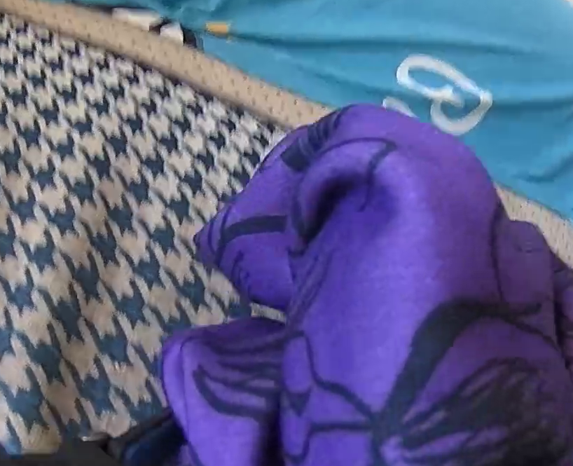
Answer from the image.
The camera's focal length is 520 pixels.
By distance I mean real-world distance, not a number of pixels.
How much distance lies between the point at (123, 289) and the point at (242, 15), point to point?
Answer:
Close to 9.0 inches.
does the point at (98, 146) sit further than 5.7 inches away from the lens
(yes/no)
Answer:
Yes
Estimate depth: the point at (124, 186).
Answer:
It's 10.6 inches away.
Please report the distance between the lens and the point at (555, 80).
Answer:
It's about 14.3 inches away.
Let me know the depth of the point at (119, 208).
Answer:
10.2 inches or so.
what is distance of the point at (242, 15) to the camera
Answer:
I'd estimate 14.3 inches.
